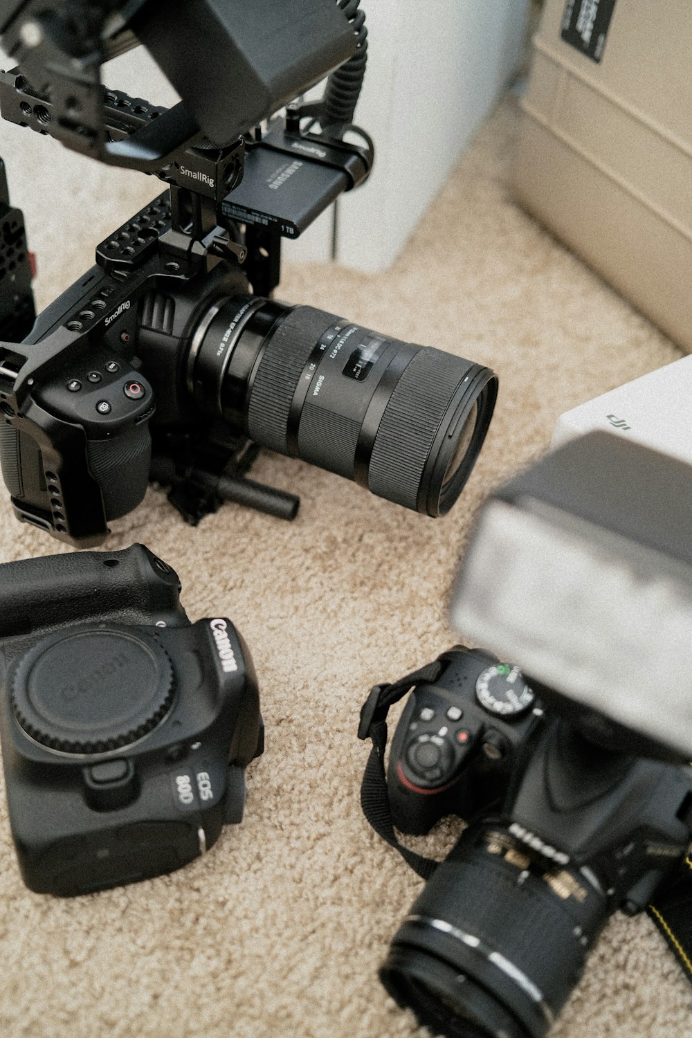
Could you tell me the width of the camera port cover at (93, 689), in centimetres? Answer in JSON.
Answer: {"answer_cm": 6.5}
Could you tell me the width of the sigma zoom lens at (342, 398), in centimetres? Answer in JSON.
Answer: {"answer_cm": 6.7}
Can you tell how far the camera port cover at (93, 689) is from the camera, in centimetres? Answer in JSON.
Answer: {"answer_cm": 64.1}
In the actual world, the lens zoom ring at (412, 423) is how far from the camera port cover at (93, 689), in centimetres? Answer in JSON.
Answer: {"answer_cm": 19.5}
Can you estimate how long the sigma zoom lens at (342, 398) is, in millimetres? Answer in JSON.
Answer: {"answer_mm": 146}
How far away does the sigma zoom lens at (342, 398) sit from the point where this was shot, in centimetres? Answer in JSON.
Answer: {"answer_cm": 74.3}
